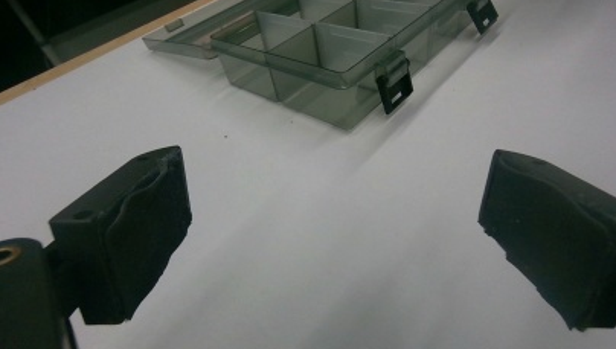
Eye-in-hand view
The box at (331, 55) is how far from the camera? 23.6 centimetres
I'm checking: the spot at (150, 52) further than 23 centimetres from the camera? yes
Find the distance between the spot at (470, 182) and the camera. 16.8 centimetres
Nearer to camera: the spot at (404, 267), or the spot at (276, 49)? the spot at (404, 267)
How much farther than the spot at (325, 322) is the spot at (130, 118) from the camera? 13.6 centimetres
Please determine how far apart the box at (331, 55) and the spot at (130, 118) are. 16.7 centimetres
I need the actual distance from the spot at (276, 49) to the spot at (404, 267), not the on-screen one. 15.7 centimetres
